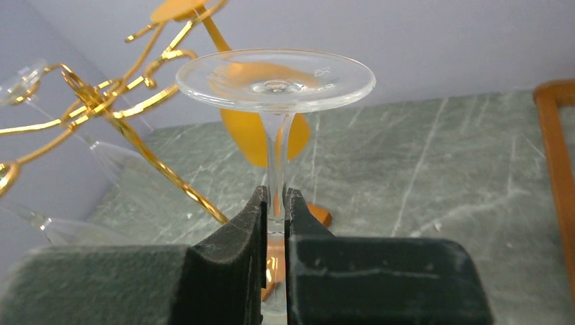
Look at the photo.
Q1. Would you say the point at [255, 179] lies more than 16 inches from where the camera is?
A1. Yes

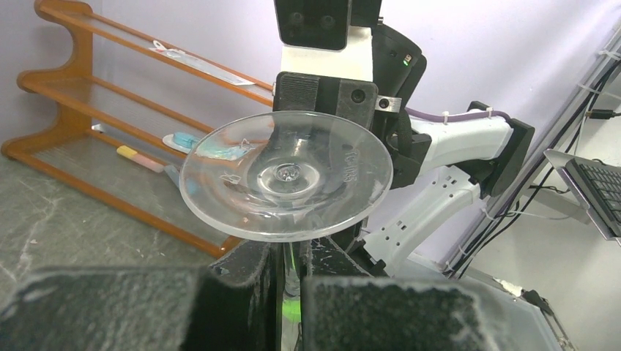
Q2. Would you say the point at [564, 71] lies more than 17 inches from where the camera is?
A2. Yes

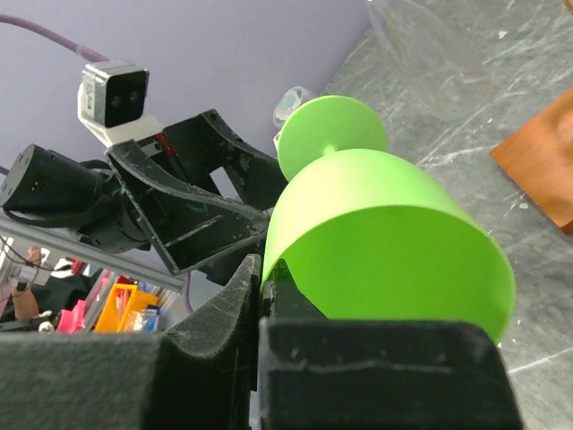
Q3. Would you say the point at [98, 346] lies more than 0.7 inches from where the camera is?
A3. Yes

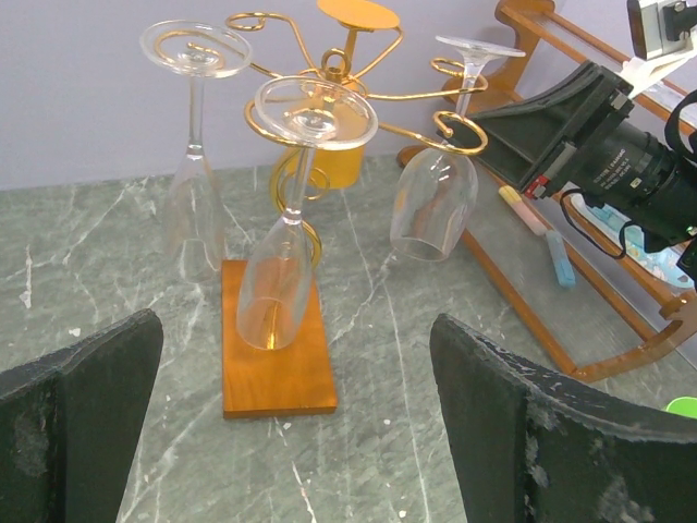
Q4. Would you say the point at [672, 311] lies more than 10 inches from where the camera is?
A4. Yes

